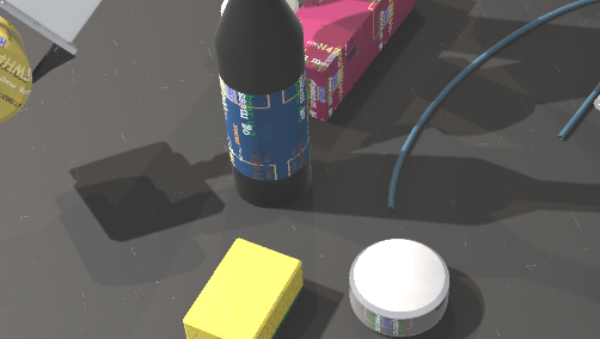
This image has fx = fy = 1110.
How far away does the can at pixel (398, 287) sit from the point where this was shot? (in cm)

The can at pixel (398, 287) has a depth from the camera of 94.5 cm.

Pick the farther one: the bottle at pixel (262, 75) or the box at pixel (353, 20).

Out of the bottle at pixel (262, 75) and the box at pixel (353, 20), the one further from the camera is the box.

From where this photo was taken, how far away is point (387, 299)? (in cm)

Looking through the camera, point (387, 299) is about 93.7 cm away.

what depth is point (367, 30) at
(in cm)

From the lens, point (367, 30) is about 114.1 cm away.

Estimate depth: point (13, 8). (in cm)

Point (13, 8) lies at roughly 96.0 cm from the camera.

What's the depth of point (308, 75) in this frame? (in cm)

Point (308, 75) is at a depth of 109.1 cm.

Is point (343, 24) more than 210 cm from where the picture was taken? (Y/N)

N

Measure the box at pixel (353, 20) to the can at pixel (398, 287), straight line. (in cm)

The distance of the box at pixel (353, 20) from the can at pixel (398, 287) is about 31.0 cm.

